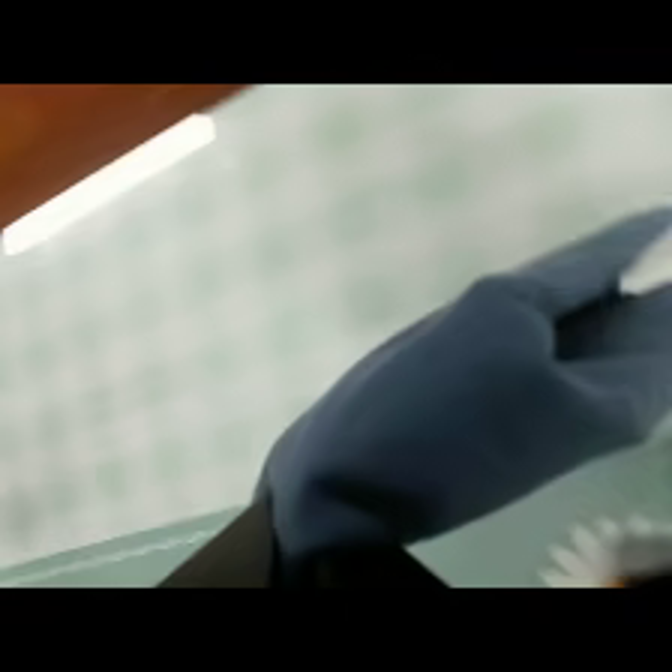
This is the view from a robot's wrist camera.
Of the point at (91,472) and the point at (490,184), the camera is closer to the point at (490,184).
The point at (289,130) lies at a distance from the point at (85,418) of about 37.2 cm.
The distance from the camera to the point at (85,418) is 74.9 cm.
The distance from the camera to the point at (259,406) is 63.4 cm.
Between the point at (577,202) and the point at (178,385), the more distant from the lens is the point at (178,385).
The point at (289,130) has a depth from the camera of 61.9 cm.
